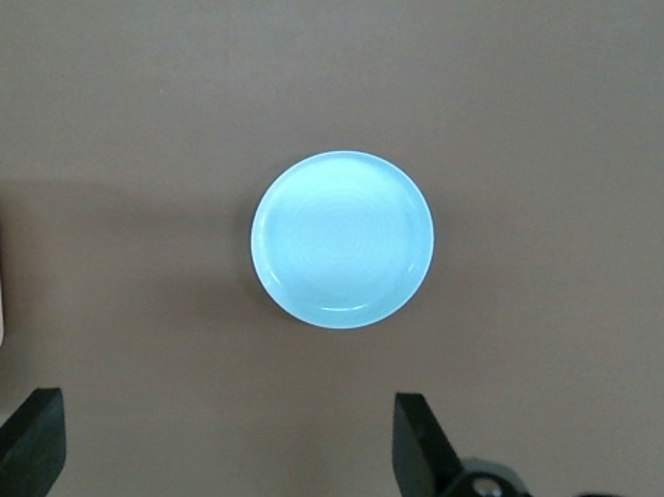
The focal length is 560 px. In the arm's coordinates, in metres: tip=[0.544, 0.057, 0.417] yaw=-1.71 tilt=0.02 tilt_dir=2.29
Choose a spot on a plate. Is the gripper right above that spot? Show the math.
Plate: pixel (343, 236)
Going straight down, the gripper lands at: (262, 207)
Error right in the picture ≈ 0.083 m
Error up in the picture ≈ -0.034 m
Picture right, in the arm's axes = (cos(yaw), sin(yaw)) = (cos(-1.71), sin(-1.71)) = (-0.139, -0.990)
Picture up, in the arm's axes = (-sin(yaw), cos(yaw)) = (0.990, -0.139)
Move = error right * picture right + error up * picture up = 0.083 * (-0.139, -0.990) + (-0.034) * (0.990, -0.139) = (-0.045, -0.077) m
New position = tip + move = (0.544, 0.057) + (-0.045, -0.077) = (0.499, -0.020) m
Distance to move = sqrt((-0.045)^2 + (-0.077)^2) = 0.089 m
Lined up (within 0.02 m)? 0.089 >= 0.02, so no
